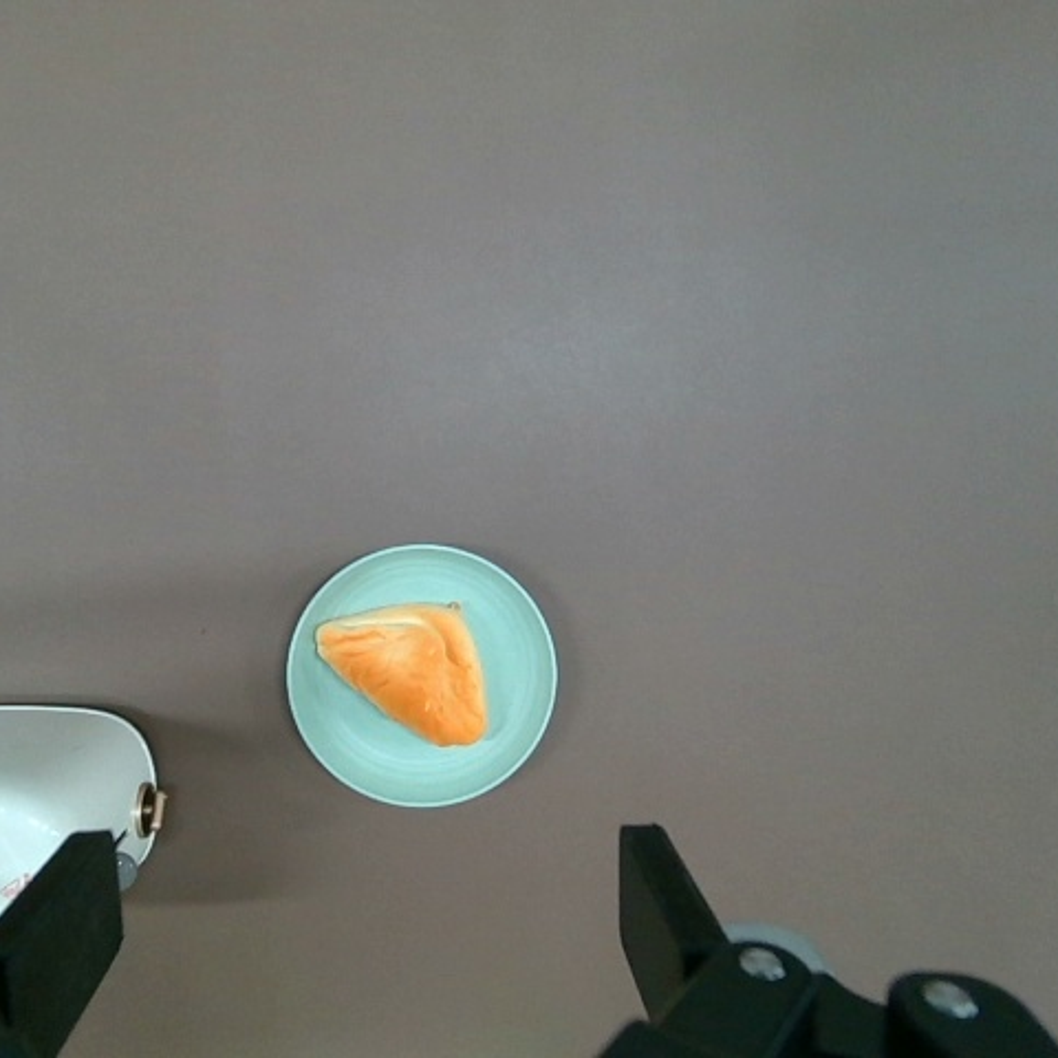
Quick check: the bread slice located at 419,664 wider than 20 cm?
Nope.

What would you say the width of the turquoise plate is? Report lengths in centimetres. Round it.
About 20 cm.

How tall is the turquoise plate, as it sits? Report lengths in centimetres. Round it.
About 2 cm.

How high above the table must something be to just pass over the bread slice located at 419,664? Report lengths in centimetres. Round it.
About 5 cm.

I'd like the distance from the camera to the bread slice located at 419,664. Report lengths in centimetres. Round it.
About 61 cm.

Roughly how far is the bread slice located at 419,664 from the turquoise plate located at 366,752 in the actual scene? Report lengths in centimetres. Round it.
About 10 cm.

